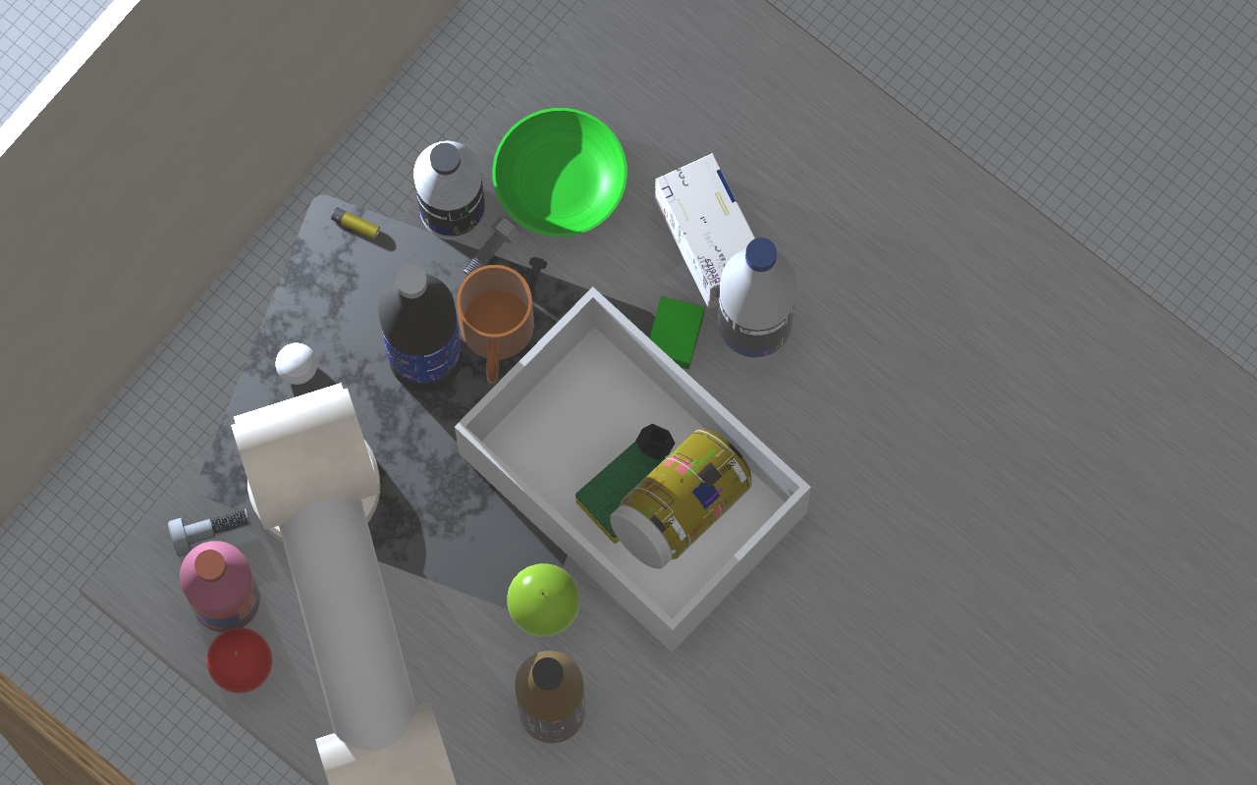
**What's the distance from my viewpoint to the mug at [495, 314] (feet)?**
15.4 feet

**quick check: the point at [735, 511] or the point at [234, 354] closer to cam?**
The point at [735, 511]

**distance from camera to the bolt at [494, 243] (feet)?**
15.4 feet

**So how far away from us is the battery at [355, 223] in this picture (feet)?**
15.4 feet

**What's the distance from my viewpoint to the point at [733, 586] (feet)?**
15.1 feet

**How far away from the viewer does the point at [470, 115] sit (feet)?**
18.5 feet

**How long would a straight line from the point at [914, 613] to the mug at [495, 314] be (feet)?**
1.7 feet

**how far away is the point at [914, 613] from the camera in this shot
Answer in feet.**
15.1 feet

